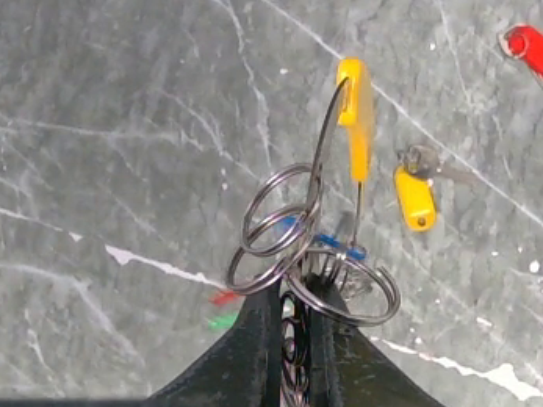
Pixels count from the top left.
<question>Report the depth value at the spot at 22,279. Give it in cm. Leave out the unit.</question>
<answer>46.7</answer>
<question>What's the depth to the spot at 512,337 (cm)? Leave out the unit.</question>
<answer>42.0</answer>
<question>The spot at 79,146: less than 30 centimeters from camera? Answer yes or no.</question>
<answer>No</answer>
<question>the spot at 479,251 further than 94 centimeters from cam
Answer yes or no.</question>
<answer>No</answer>
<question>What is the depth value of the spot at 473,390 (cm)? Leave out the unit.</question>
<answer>42.2</answer>
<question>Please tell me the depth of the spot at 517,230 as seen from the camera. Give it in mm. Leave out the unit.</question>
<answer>423</answer>
